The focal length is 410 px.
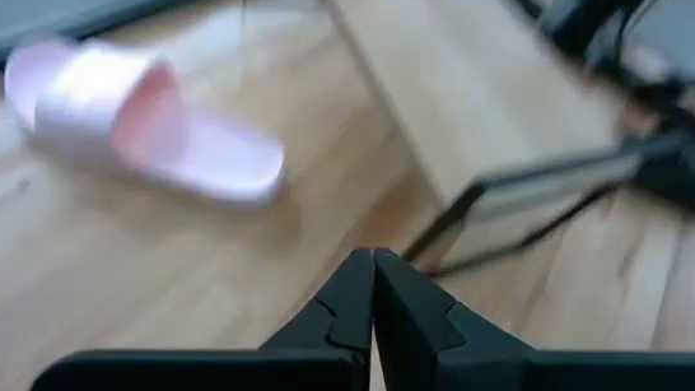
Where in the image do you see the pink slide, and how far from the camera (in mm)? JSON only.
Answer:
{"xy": [134, 116], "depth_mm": 344}

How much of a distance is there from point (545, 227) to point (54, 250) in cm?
47.4

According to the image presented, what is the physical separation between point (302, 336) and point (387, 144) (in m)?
0.417

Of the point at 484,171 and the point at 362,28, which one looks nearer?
the point at 484,171

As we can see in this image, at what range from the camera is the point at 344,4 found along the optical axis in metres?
0.325

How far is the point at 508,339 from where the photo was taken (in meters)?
0.063

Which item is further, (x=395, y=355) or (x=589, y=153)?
(x=589, y=153)

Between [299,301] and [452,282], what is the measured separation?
15.0 cm

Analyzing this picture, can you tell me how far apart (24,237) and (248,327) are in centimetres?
18.1

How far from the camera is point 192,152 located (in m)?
0.358

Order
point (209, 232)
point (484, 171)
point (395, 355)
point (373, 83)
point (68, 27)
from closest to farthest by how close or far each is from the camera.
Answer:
1. point (395, 355)
2. point (484, 171)
3. point (373, 83)
4. point (209, 232)
5. point (68, 27)

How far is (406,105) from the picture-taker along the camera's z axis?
0.914 feet

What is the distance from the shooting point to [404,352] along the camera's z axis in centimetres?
7.5

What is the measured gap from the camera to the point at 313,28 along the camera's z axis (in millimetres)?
543

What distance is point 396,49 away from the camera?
31.1 centimetres

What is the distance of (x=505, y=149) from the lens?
0.925 feet

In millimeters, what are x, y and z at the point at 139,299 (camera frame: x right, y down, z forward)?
(-156, 78, 305)

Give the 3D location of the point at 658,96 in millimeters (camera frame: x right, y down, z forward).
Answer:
(509, -162, 675)
